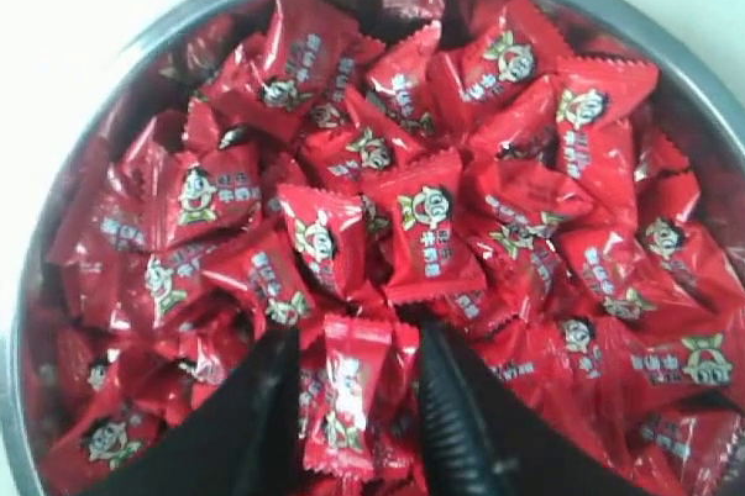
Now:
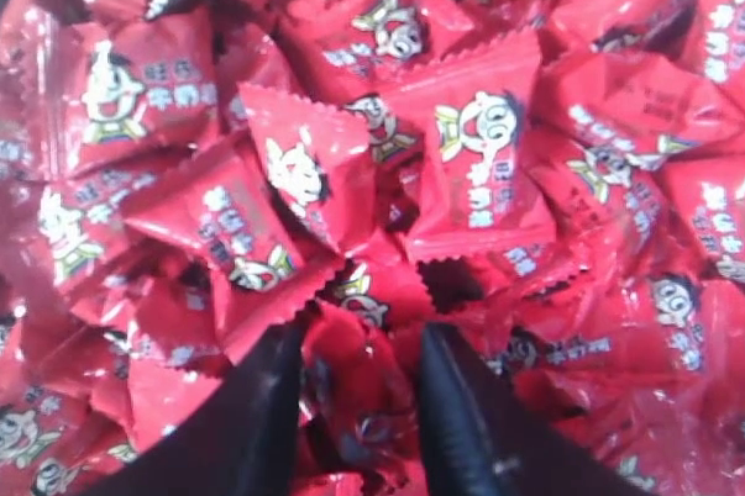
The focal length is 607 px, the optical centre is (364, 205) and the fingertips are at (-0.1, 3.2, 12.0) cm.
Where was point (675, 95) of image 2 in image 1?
[547, 186]
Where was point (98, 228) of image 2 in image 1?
[183, 280]
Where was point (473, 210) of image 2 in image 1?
[427, 263]
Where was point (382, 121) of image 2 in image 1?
[367, 210]
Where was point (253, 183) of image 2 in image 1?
[284, 251]
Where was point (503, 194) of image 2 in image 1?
[445, 252]
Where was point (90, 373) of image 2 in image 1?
[166, 396]
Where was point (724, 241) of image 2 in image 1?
[603, 286]
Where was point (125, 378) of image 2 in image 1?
[190, 399]
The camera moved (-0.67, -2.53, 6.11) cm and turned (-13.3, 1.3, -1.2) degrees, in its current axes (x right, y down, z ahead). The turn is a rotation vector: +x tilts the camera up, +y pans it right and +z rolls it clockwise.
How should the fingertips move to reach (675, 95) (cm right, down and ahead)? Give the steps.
Match in image 1: (547, 186)
Lens distortion: small
Corrected for the turn = (547, 186) rotated by (13.3, -1.3, 1.2) degrees = (540, 46)
Shift in x = 540 − 675 = -135 px
Pixels from centre = 540 − 364 = 176 px
Depth = (focal length × move right − pixels from centre × move ahead) ÷ shift = (607 × (-0.67) − 176 × 6.11) ÷ (-135) = (-406.69 − 1075.36) ÷ (-135) = -1482.05 ÷ (-135) = 11.0 cm
Right of the camera = (x − centre x) × depth ÷ focal length = (675 − 364) × 11.0 ÷ 607 = 5.6 cm
Down from the camera = (y − centre y) × depth ÷ focal length = (95 − 205) × 11.0 ÷ 607 = -2.0 cm
Offset = (right, down, depth) − fingertips = (5.6, -2.0, 11.0) − (-0.1, 3.2, 12.0) = (5.7, -5.2, -1.0) cm
Between the fingers? no
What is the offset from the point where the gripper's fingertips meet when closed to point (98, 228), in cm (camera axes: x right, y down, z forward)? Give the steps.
Match in image 1: (183, 280)
Lens distortion: small
Corrected for the turn = (183, 280) rotated by (13.3, -1.3, 1.2) degrees = (168, 134)
Shift in y = 134 − 228 = -94 px
Pixels from centre = 134 − 205 = -71 px
Depth = (focal length × move down − pixels from centre × move ahead) ÷ shift = (607 × (-2.53) − (-71) × 6.11) ÷ (-94) = (-1535.71 − (-433.81)) ÷ (-94) = -1101.9 ÷ (-94) = 11.7 cm
Right of the camera = (x − centre x) × depth ÷ focal length = (98 − 364) × 11.7 ÷ 607 = -5.1 cm
Down from the camera = (y − centre y) × depth ÷ focal length = (228 − 205) × 11.7 ÷ 607 = 0.4 cm
Offset = (right, down, depth) − fingertips = (-5.1, 0.4, 11.7) − (-0.1, 3.2, 12.0) = (-5.0, -2.8, -0.3) cm
Between the fingers? no
